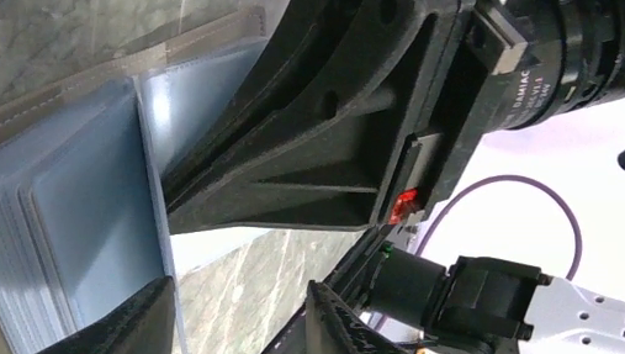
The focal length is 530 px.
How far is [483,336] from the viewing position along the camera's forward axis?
0.415m

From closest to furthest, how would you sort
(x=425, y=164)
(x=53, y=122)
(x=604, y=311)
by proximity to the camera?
(x=53, y=122), (x=425, y=164), (x=604, y=311)

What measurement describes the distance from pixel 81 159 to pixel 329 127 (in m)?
0.080

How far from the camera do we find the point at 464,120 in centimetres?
16.9

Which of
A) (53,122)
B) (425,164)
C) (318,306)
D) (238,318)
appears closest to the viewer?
(318,306)

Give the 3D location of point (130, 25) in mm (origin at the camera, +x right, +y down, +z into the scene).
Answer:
(-61, -50, 176)

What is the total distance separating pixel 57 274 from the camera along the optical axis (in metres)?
0.139

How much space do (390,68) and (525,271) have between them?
333 mm

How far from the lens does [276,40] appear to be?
182 mm

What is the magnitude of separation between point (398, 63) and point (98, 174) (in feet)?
0.304

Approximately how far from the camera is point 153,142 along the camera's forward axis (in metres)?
0.185

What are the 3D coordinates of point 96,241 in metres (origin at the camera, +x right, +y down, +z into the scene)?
(-0.065, 0.019, 0.154)

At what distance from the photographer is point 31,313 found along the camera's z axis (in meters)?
0.141

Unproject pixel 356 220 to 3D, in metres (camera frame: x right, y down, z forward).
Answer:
(0.017, 0.017, 0.209)

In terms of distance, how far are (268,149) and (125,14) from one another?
64 millimetres

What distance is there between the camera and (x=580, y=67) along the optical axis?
18.8 cm

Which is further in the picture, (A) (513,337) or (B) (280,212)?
(A) (513,337)

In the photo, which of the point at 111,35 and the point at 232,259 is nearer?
the point at 111,35

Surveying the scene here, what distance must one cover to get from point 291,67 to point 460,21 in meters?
0.054

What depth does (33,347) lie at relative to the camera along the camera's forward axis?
5.86 inches

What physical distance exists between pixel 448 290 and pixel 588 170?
0.313 meters

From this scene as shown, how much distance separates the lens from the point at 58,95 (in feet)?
0.513

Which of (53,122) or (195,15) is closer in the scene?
(53,122)
